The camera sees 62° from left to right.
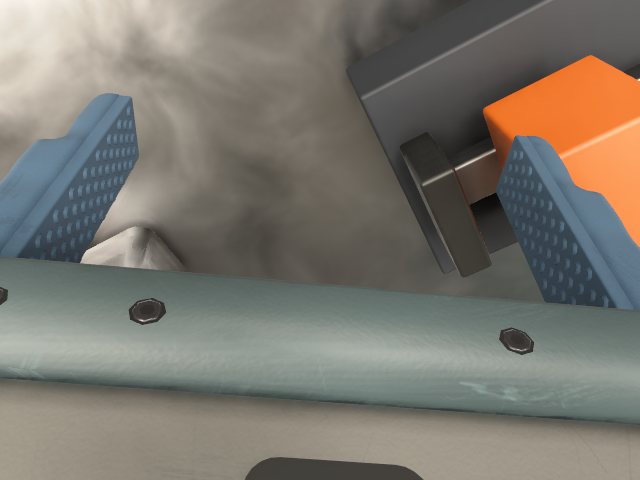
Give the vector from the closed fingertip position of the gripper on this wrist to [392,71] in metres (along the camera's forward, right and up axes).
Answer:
(0.084, 0.032, 0.049)

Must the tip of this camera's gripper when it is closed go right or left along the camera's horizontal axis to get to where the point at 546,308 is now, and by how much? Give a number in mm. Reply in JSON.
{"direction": "right", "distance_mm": 33}

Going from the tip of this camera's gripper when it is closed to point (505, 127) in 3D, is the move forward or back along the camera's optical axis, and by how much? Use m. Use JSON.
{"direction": "forward", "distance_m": 0.055}

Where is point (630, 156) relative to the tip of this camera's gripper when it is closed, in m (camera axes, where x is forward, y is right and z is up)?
(0.030, 0.110, 0.001)

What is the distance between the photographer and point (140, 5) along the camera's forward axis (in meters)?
0.268

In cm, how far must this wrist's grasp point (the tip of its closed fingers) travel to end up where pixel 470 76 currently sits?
11.3

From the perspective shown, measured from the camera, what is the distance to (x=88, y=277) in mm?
75

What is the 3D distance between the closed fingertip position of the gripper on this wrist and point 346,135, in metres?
0.164

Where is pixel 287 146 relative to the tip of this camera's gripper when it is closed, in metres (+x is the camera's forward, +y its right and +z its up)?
(0.159, -0.021, 0.027)

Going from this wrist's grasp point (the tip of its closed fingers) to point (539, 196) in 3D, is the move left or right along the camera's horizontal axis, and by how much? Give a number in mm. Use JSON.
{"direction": "right", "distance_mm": 56}

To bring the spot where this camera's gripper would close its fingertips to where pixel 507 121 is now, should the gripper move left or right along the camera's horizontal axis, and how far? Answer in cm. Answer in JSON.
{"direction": "right", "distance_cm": 7.5}

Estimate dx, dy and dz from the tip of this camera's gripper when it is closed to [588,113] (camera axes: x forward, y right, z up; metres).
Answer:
(0.037, 0.098, 0.018)

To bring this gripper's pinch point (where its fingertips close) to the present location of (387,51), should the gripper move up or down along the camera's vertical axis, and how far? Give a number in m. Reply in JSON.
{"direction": "up", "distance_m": 0.065}

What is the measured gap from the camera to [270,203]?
342 mm

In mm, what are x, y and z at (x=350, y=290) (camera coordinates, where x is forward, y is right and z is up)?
(79, 4, -7)

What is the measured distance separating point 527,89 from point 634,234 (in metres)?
0.074

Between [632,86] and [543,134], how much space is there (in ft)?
0.117

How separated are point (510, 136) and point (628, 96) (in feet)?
0.138

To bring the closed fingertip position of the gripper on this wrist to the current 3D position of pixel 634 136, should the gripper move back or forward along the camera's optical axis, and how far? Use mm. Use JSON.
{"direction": "forward", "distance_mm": 25}

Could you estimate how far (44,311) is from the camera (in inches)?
2.74
